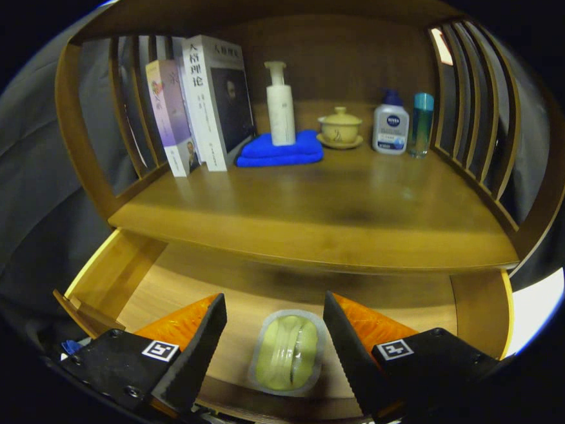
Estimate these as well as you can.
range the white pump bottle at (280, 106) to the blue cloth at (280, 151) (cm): 9.3
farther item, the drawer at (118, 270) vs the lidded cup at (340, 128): lidded cup
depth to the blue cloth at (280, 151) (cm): 31.1
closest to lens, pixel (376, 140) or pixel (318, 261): pixel (318, 261)
